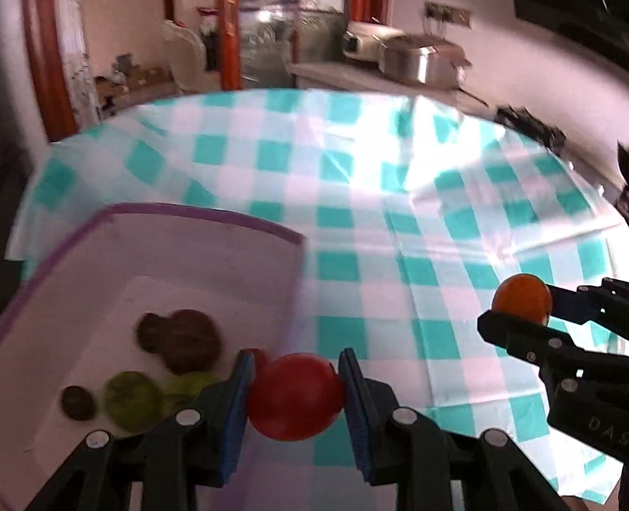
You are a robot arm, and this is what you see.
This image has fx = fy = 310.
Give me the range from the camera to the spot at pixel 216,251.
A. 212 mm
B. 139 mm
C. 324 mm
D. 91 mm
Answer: C.
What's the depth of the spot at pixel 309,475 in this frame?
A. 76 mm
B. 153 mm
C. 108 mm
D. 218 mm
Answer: D.
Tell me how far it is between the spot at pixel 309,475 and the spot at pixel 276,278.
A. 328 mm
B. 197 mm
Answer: B.
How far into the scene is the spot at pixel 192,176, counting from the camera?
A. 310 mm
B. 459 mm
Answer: B.
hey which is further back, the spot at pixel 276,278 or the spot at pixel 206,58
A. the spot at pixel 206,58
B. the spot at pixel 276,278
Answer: A.
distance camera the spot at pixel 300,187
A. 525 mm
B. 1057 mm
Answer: A.
